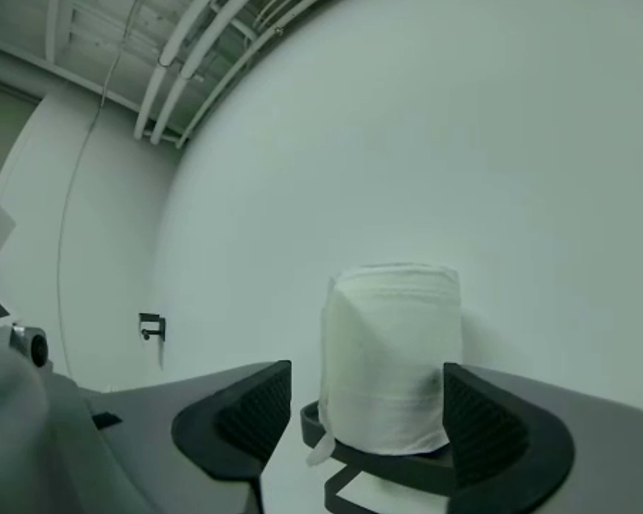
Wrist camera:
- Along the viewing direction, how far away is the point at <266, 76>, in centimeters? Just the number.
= 73.0
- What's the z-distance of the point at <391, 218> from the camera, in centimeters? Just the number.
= 20.5
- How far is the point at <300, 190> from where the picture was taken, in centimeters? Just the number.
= 32.5
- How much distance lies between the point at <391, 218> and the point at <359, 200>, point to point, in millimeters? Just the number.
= 52
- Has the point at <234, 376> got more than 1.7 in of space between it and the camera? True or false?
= true
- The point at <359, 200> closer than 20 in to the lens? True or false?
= true
